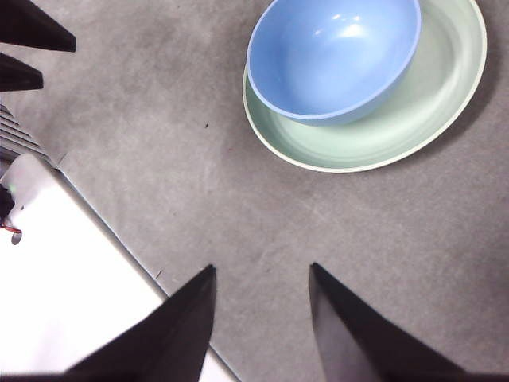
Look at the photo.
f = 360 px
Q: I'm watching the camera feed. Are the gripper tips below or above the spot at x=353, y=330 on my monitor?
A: Above.
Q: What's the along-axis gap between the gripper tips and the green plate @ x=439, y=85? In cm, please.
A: 19.3 cm.
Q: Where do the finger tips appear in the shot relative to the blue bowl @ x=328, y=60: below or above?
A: Below.
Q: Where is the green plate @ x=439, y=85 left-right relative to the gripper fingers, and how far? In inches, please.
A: 5.6 in right.
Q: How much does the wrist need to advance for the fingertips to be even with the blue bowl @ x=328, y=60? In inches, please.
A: 9.9 in.
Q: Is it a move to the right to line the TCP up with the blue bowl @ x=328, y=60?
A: Yep.
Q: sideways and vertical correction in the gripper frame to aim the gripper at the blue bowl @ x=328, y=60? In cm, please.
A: 6.2 cm right, 6.4 cm up.
